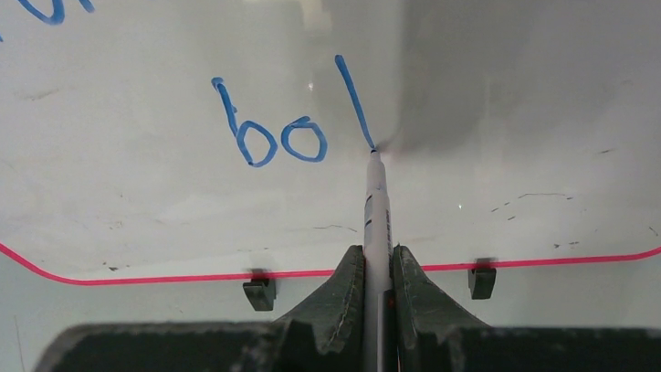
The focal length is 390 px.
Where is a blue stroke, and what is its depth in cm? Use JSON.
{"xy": [240, 132], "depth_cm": 17.5}
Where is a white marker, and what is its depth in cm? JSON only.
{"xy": [377, 239], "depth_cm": 13.5}
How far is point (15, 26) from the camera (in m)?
0.14
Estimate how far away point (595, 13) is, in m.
0.14
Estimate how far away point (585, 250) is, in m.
0.26
